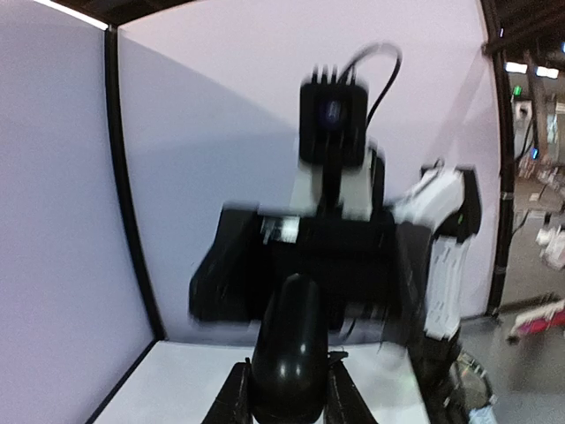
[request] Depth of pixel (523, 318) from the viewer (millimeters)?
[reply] 586
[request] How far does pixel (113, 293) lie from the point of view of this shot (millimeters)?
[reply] 697
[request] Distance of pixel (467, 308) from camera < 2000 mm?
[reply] Yes
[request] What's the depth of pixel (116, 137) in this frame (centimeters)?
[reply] 72.3
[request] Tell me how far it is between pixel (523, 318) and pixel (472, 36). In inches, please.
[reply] 29.2
